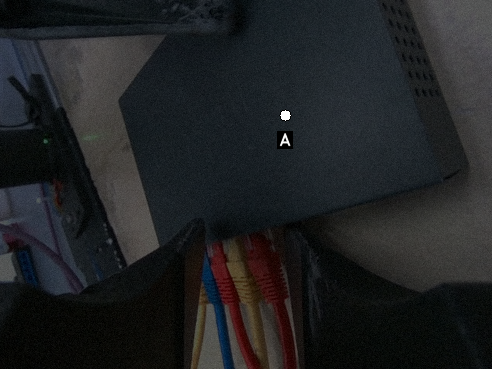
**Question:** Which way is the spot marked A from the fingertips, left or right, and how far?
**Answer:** Right 1.5 cm.

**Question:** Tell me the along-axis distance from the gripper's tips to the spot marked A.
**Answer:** About 1.3 cm.

